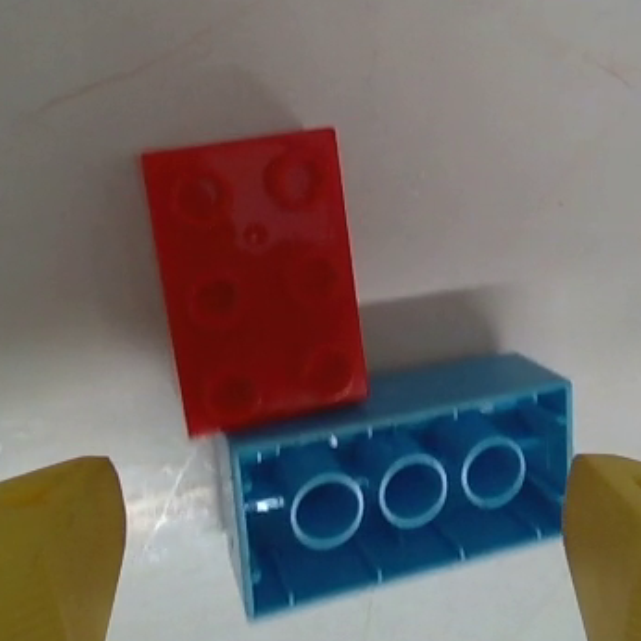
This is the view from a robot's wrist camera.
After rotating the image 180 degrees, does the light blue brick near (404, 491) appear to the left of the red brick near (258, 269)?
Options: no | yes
yes
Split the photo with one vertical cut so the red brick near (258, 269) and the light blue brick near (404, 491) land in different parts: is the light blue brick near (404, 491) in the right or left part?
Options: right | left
right
